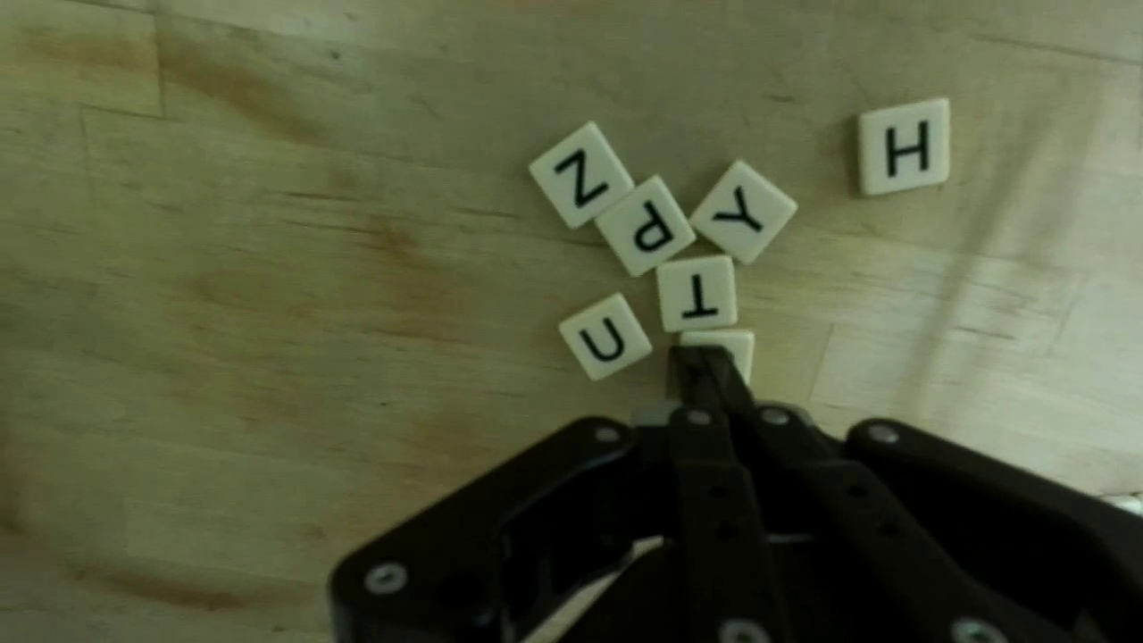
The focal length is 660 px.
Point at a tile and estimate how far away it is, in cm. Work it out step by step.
Location: (906, 128)
Edge pixels: (861, 155), (949, 139)
Span in pixels = sqrt((949 - 861)^2 + (155 - 139)^2) = 89 px
Actual span: about 1.9 cm
Depth = focal length * actual span / span in pixels = 660 * 1.9 / 89 = 14.1 cm
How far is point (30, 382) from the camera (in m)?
0.188
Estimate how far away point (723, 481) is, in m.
0.099
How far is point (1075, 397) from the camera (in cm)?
17.3
